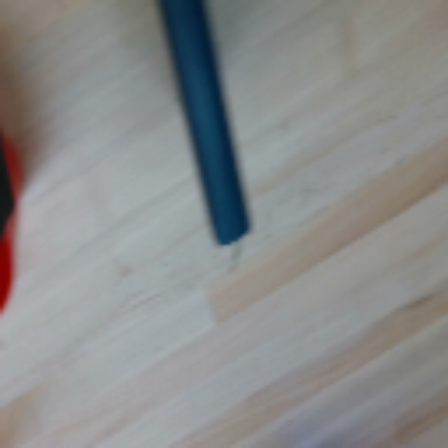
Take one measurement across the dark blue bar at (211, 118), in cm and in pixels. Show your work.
Physical size: about 1.5 cm
Edges: (190, 123), (224, 115)
Size in the image = sqrt((224 - 190)^2 + (123 - 115)^2) = 35 px
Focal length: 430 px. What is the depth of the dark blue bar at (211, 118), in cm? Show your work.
Depth = focal length * physical size / size in the image = 430 * 1.5 / 35 = 18.4 cm
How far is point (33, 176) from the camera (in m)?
0.317
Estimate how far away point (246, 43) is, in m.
0.317
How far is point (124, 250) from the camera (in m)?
0.350
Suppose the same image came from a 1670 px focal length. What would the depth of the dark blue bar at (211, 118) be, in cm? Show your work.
Depth = focal length * physical size / size in the image = 1670 * 1.5 / 35 = 71.6 cm
